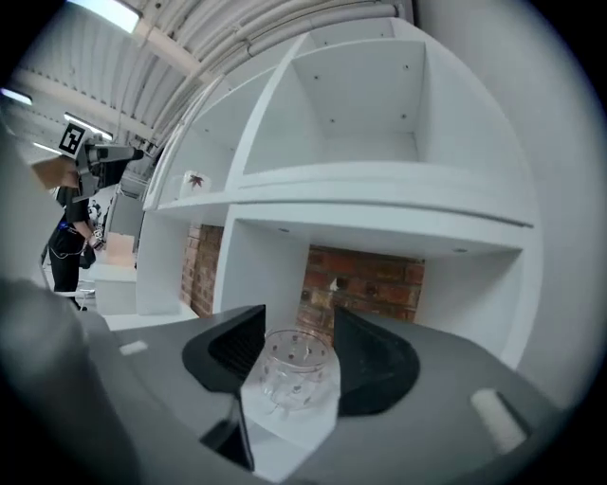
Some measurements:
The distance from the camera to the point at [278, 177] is 13.0 centimeters.
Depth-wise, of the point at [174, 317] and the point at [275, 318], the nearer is the point at [275, 318].
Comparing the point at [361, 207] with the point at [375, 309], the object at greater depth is the point at [375, 309].
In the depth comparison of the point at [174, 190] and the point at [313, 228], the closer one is the point at [313, 228].
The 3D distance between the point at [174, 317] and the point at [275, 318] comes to 75.9 centimeters.
